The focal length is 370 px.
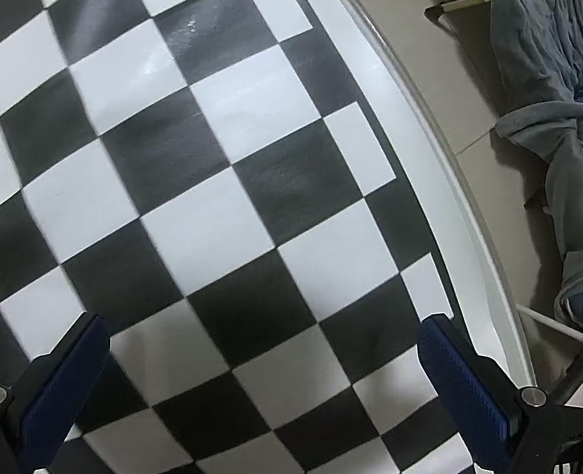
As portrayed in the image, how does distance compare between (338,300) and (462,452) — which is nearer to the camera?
(338,300)

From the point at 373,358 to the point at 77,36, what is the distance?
0.205m

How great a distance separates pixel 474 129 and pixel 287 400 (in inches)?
41.03

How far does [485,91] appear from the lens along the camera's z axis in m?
0.960

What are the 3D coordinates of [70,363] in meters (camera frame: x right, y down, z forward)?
(-0.058, 0.035, 0.082)

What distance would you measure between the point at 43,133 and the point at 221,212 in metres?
0.089

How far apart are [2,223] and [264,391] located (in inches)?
5.72

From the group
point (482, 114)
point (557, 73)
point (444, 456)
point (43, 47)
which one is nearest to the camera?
point (43, 47)

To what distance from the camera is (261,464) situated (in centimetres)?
16.6

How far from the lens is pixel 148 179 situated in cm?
14.4

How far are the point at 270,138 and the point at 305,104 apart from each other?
0.021 m

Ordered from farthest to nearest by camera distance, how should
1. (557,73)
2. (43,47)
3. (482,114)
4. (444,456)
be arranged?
(482,114)
(557,73)
(444,456)
(43,47)

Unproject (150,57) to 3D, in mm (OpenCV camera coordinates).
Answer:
(-60, -77, 138)

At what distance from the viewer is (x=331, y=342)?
6.50 inches

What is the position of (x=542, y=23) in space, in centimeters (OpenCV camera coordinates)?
(70.8, -56.0, 72.0)

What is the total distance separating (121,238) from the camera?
0.474ft

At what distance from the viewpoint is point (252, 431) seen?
0.163 metres

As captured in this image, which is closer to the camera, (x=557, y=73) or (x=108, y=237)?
(x=108, y=237)

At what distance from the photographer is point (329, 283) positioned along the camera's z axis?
0.531 ft

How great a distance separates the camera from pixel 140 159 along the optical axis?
0.142 metres

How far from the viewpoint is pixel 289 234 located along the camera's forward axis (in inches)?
6.17

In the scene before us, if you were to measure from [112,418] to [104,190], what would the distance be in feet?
0.360
